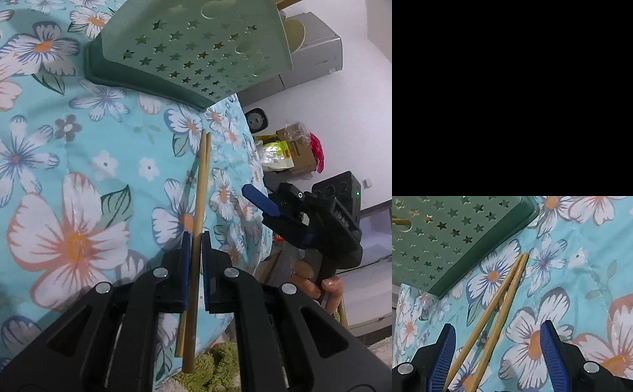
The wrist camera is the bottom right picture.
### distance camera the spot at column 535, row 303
16.1 cm

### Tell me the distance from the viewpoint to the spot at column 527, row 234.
19.1 cm

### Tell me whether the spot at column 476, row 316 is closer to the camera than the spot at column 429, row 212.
No

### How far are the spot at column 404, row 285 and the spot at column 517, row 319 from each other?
31.0 cm

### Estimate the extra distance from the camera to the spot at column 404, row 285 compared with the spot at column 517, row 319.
21.8 cm

